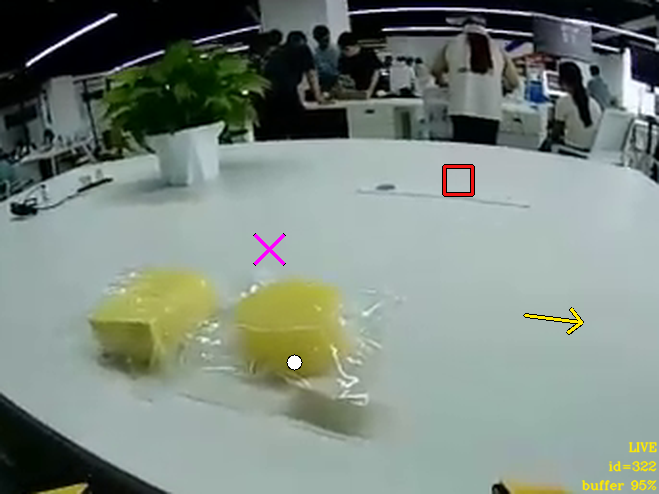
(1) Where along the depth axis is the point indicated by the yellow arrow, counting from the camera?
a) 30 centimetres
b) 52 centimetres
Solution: a
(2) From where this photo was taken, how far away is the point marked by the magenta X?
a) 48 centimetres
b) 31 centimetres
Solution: a
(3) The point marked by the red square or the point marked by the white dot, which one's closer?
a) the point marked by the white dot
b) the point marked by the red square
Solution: a
